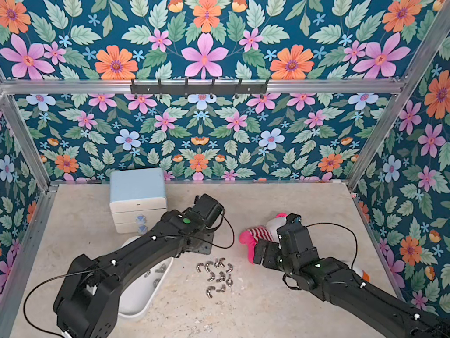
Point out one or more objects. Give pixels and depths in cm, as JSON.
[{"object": "black hook rail", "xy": [185, 88], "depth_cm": 93.7}]
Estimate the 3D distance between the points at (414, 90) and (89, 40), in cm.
93.7
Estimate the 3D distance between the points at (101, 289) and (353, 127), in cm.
100.8
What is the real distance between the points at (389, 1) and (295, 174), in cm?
59.2
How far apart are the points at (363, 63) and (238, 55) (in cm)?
35.9
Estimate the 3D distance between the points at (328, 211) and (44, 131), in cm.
102.8
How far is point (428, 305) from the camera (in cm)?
89.9
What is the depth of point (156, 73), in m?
0.937
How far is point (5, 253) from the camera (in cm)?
102.9
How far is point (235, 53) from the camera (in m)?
0.890
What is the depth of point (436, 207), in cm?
86.8
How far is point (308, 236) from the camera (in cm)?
67.9
